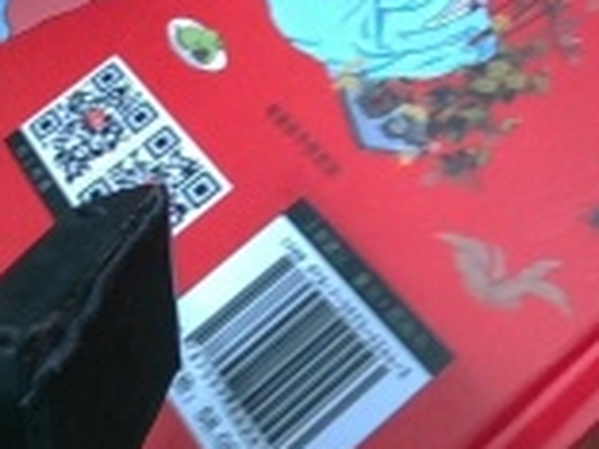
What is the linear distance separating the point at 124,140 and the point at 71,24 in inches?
1.70

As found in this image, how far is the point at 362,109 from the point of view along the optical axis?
114 millimetres

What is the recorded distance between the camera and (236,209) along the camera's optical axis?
0.111 m

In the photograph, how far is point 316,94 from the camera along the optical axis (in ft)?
0.394

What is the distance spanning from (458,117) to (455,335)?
30 mm

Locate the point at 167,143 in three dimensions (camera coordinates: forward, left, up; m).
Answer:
(0.125, 0.019, 0.012)

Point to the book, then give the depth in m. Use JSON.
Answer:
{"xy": [504, 9], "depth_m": 0.114}

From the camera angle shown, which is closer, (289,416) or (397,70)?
(289,416)

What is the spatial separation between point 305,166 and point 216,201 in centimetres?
1.3

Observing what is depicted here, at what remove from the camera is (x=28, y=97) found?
0.493 ft

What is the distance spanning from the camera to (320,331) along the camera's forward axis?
0.098m

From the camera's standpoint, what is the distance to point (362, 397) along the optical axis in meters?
0.092

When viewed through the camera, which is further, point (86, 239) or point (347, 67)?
point (347, 67)

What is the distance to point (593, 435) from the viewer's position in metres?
0.084

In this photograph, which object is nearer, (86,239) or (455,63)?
(86,239)

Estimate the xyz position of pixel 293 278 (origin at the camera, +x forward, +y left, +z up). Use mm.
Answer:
(102, 0, -6)

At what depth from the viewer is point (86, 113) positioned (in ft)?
0.454

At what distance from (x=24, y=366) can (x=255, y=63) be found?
0.083 metres
